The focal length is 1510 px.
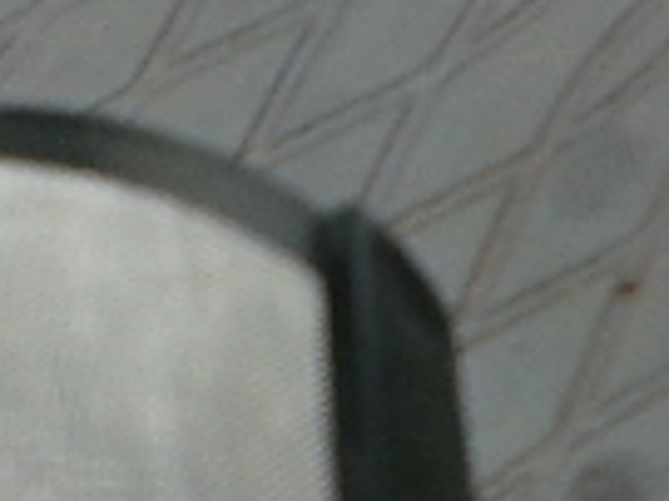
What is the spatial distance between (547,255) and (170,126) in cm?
2.8

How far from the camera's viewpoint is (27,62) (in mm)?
110

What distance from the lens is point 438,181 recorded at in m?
0.11

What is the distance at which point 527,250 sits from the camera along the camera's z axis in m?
0.11

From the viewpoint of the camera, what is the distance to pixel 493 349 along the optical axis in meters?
0.10

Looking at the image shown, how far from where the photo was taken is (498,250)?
0.11 m

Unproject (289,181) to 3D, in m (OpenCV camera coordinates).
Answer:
(-0.003, -0.005, 0.108)

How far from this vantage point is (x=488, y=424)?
101 millimetres

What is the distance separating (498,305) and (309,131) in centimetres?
1.9

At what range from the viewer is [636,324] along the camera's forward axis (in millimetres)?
104

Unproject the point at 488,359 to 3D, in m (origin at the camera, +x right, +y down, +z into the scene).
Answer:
(0.010, 0.007, 0.103)

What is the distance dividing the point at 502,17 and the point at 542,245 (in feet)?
0.06

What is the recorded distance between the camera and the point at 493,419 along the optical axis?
101 mm

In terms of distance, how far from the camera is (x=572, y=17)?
0.11 m

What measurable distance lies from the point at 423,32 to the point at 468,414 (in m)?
0.03

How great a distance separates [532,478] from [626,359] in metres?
0.01

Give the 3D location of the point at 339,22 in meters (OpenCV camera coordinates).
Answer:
(0.000, -0.017, 0.113)
